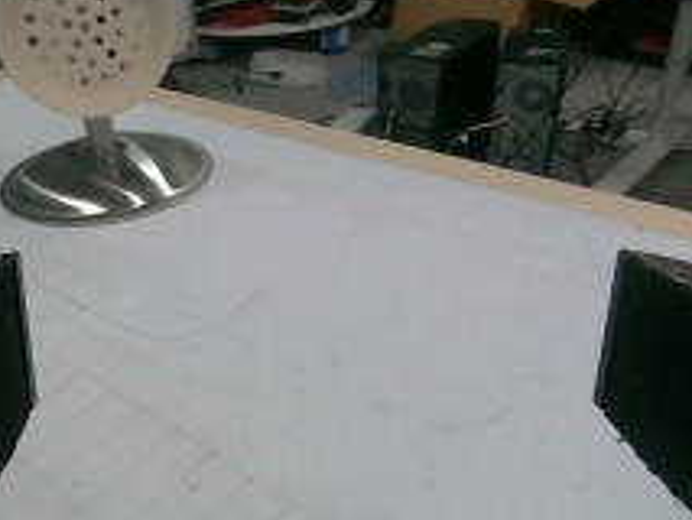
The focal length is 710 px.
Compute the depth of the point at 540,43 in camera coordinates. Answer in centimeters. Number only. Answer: 183.3
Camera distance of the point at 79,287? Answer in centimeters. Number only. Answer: 35.7
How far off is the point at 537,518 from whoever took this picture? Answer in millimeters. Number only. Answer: 247
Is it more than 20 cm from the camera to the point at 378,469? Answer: Yes
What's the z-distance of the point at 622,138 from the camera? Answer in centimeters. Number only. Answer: 214.6
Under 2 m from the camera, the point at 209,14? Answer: No
